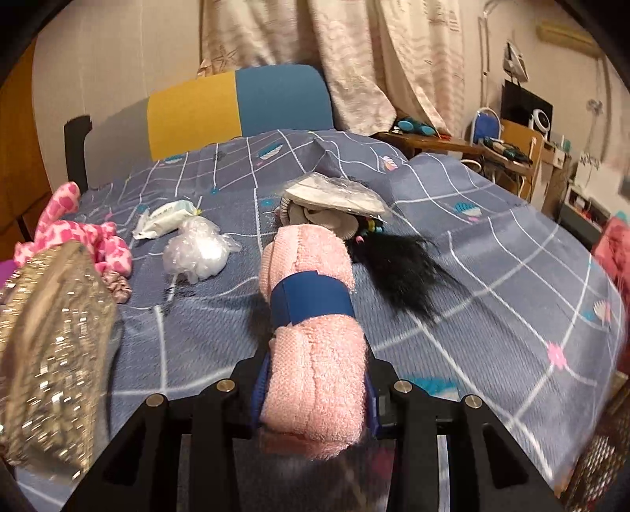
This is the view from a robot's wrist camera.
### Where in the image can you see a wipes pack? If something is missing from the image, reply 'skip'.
(165, 219)

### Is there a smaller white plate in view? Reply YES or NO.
NO.

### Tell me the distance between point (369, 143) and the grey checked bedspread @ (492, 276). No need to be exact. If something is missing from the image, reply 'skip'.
It comes to 0.51 m.

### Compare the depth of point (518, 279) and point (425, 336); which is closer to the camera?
Point (425, 336), I think.

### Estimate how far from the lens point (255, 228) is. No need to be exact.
Around 0.31 m.

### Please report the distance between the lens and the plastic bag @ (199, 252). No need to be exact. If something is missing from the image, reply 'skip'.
0.22 m or so.

